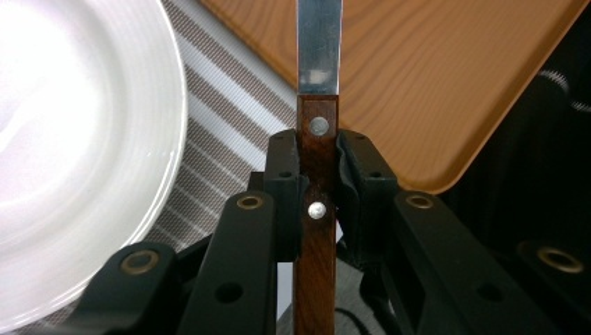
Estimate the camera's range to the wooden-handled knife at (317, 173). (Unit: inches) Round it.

Approximately 4 in

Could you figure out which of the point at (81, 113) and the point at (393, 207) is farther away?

The point at (81, 113)

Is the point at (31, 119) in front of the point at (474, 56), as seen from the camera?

Yes

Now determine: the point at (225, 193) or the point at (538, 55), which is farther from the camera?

The point at (538, 55)

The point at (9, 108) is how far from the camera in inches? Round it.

Approximately 6 in

